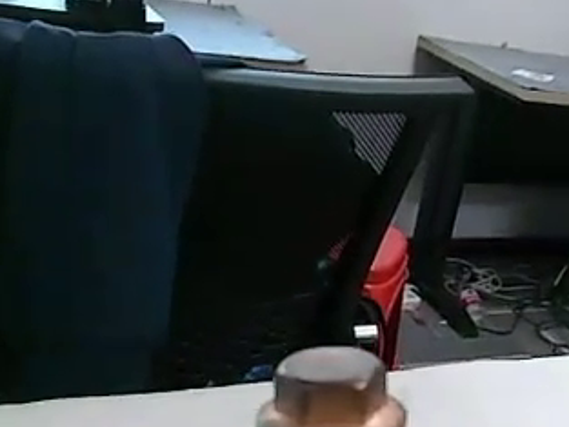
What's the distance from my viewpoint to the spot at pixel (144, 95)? 0.663 m
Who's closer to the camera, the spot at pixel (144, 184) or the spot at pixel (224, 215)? the spot at pixel (144, 184)
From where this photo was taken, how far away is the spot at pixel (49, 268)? 0.691 m
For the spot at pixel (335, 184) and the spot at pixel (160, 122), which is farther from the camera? the spot at pixel (335, 184)
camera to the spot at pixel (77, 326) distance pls 0.703 m
